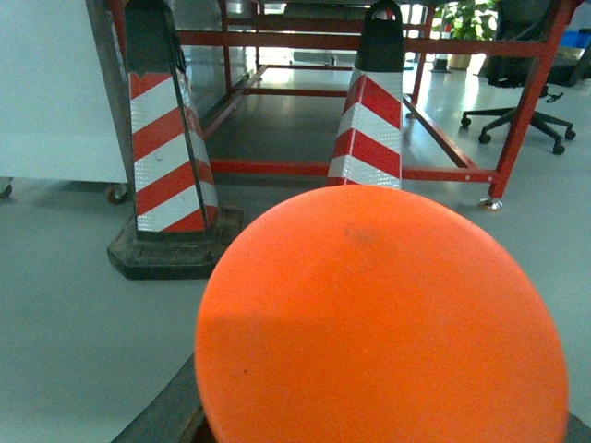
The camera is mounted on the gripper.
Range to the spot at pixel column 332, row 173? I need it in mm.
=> The spot at pixel column 332, row 173 sits about 1058 mm away.
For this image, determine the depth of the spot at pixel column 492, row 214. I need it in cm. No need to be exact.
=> Around 137 cm.
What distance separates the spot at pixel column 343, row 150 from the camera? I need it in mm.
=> Close to 991 mm.
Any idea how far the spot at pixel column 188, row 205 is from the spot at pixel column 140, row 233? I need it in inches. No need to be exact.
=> roughly 6 in
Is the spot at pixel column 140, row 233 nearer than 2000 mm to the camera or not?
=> Yes.
